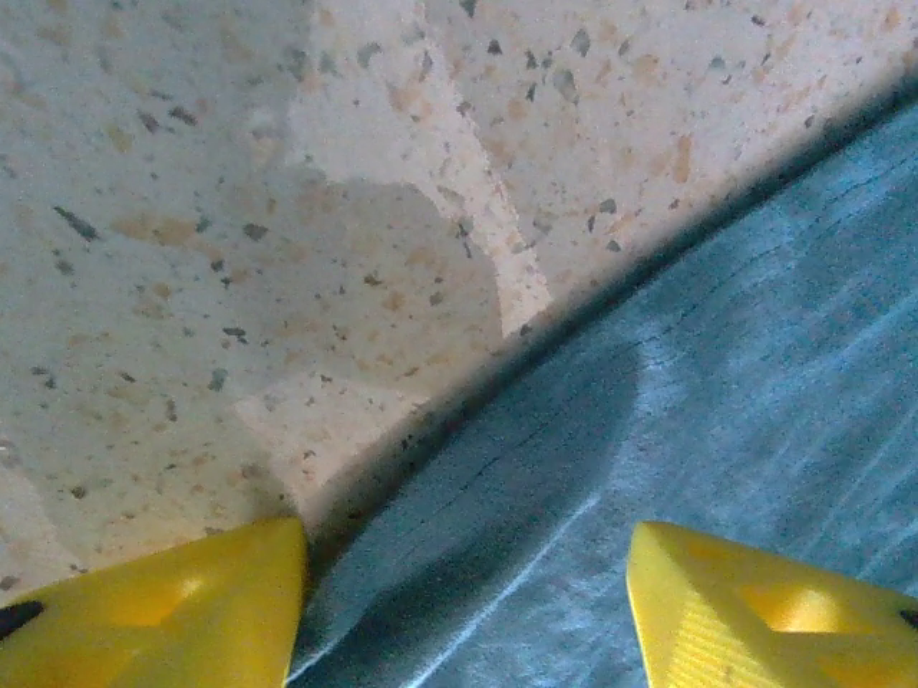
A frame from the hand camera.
Along the approach axis only, how far from the fingertips to the blue cloth at pixel x=737, y=404? Answer: ~4.0 cm
For the blue cloth at pixel x=737, y=404, what's the left/right correction for the gripper? Answer: right 6.2 cm
Where is the blue cloth at pixel x=737, y=404 vertically relative to where my hand is pointing, in the wrist camera image? Answer: up 0.3 cm
